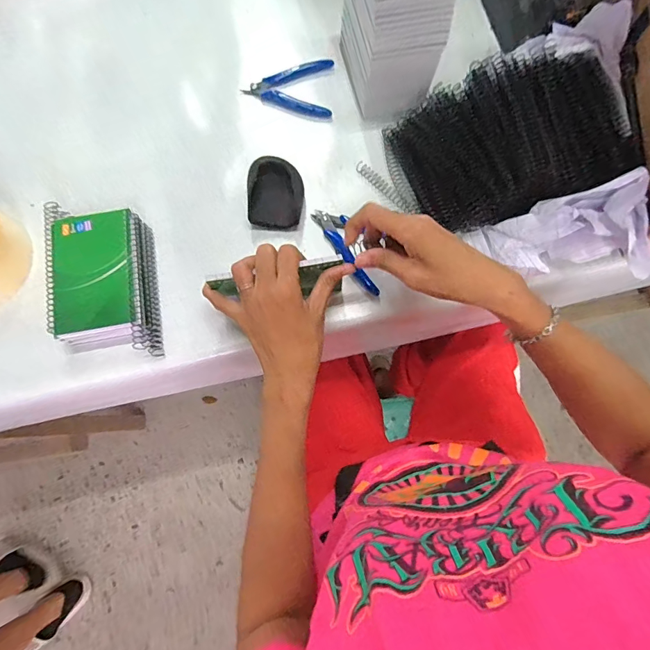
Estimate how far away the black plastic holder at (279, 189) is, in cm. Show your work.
Opposite edges: (275, 156), (275, 231)
True span parallel to the image plane ~ 9.0 cm
Span in the image = 231 - 156 = 75 px
Focal length ~ 410 px
Distance from the camera = focal length * true span / span in the image = 410 * 9.0 / 75 = 49.2 cm
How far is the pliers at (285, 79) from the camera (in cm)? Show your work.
Opposite edges: (241, 90), (333, 61)
True span parallel to the image plane ~ 12.7 cm
Span in the image = sqrt((333 - 241)**2 + (90 - 61)**2) = 96 px
Distance from the camera = focal length * true span / span in the image = 410 * 12.7 / 96 = 54.2 cm
